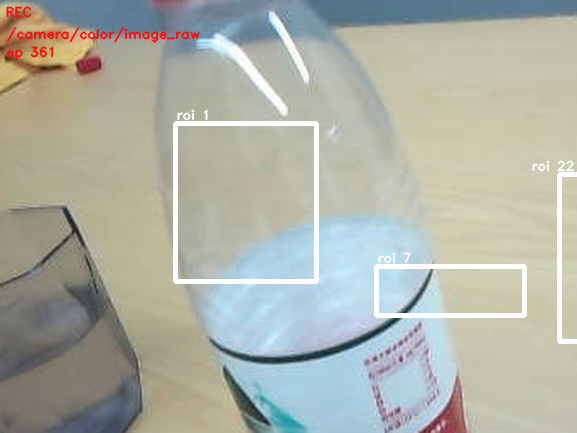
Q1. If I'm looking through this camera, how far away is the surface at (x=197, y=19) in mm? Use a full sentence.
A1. Seen from the camera, the surface at (x=197, y=19) lies at a depth of 163 mm.

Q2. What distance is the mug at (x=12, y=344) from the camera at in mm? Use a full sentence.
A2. The scene depth at the mug at (x=12, y=344) is 323 mm.

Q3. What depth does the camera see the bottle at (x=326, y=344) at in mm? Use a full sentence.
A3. The distance between the lens and the bottle at (x=326, y=344) is 173 mm.

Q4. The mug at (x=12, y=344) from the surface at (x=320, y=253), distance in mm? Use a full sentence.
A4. The distance separating the mug at (x=12, y=344) and the surface at (x=320, y=253) is roughly 198 mm.

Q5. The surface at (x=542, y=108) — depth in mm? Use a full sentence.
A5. Judging by eye, the surface at (x=542, y=108) is 565 mm from the camera.

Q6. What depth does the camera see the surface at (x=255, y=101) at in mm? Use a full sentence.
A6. The surface at (x=255, y=101) sits 164 mm from the camera.

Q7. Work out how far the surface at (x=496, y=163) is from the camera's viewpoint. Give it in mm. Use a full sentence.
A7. The surface at (x=496, y=163) lies at roughly 508 mm from the camera.

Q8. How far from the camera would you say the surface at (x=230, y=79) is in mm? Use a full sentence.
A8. Along the camera's viewing axis, the surface at (x=230, y=79) is 164 mm out.

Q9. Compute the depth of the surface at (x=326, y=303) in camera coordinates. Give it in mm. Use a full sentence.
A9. The photo places the surface at (x=326, y=303) at a depth of 171 mm.

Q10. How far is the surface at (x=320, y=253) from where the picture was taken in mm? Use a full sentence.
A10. The camera is separated from the surface at (x=320, y=253) by 170 mm.

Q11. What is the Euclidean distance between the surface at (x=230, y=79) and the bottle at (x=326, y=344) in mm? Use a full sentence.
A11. A string stretched from the surface at (x=230, y=79) to the bottle at (x=326, y=344) would measure 62 mm.

